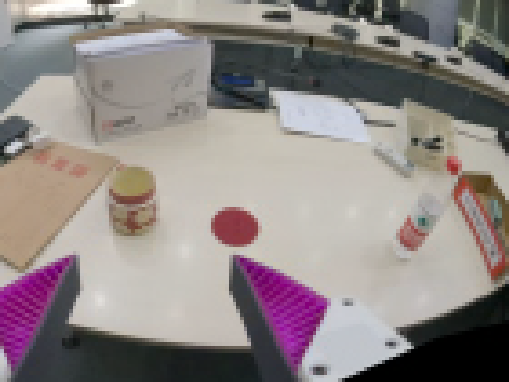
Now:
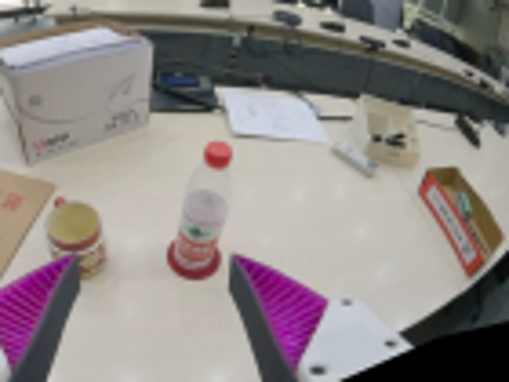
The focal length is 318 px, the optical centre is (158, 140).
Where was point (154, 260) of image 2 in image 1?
[200, 226]
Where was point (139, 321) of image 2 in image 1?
[179, 275]
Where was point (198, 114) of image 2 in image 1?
[252, 111]
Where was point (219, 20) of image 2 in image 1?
[281, 31]
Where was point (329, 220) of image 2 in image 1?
[363, 209]
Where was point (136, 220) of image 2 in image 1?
[187, 192]
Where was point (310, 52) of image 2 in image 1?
[367, 67]
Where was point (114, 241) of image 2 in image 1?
[166, 207]
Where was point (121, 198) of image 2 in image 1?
[176, 174]
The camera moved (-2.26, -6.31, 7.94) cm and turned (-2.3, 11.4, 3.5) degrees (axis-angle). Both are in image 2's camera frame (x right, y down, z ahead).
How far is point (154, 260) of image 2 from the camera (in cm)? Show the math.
In image 1: (200, 226)
Lens distortion: too large to triangulate
Depth ~ 49.2 cm
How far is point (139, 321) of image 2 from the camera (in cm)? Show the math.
In image 1: (179, 275)
Lens distortion: too large to triangulate
Depth ~ 40.2 cm
